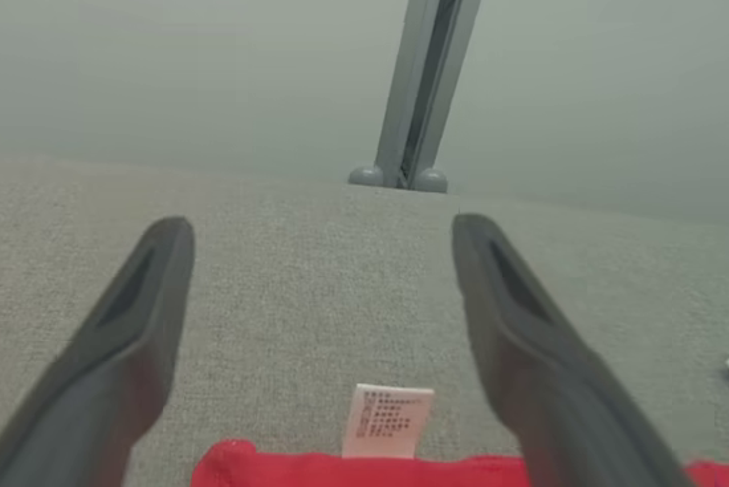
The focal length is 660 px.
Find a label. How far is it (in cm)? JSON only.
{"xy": [387, 419], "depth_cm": 22.6}
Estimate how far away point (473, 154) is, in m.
0.750
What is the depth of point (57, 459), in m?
0.064
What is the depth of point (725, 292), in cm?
37.8
